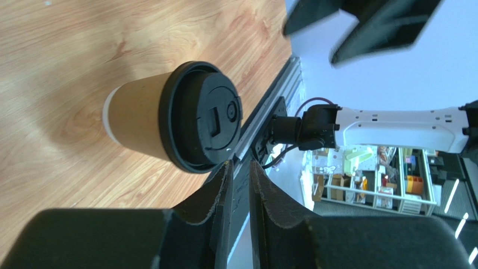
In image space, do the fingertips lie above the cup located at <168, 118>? No.
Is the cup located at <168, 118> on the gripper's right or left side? Hmm, left.
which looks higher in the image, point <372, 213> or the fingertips In the image, the fingertips appear higher than point <372, 213>.
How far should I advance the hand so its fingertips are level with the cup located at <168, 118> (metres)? 0.031 metres from the fingertips.
